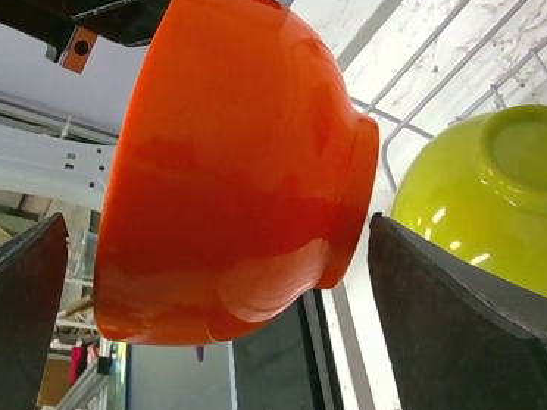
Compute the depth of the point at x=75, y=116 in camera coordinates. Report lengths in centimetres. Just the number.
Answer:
89.7
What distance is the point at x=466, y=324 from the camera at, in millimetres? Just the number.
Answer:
94
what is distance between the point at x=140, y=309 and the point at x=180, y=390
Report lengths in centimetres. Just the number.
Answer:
61.1
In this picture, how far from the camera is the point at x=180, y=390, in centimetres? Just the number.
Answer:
70.5
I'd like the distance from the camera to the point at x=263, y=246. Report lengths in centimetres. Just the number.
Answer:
13.0
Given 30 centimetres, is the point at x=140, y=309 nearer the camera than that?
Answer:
Yes.
